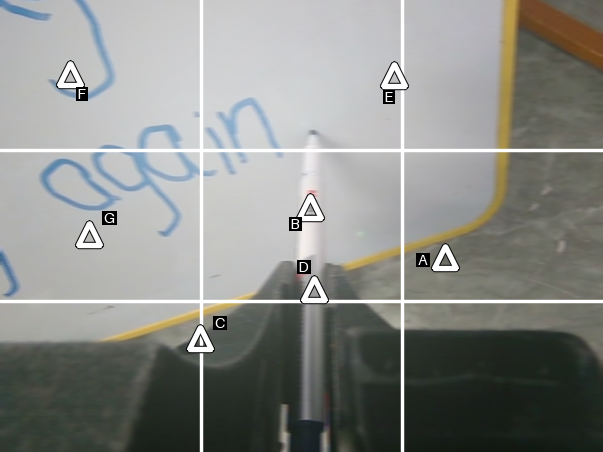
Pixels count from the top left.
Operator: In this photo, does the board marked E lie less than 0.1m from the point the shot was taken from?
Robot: No
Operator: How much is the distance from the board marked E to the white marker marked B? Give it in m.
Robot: 0.07
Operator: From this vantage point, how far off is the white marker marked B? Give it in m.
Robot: 0.15
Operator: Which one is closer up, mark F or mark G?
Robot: mark F
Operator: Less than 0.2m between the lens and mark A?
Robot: No
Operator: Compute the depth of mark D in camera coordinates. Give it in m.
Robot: 0.13
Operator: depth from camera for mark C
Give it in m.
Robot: 0.09
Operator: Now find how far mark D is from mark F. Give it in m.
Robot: 0.12
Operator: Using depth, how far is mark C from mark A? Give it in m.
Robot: 0.22
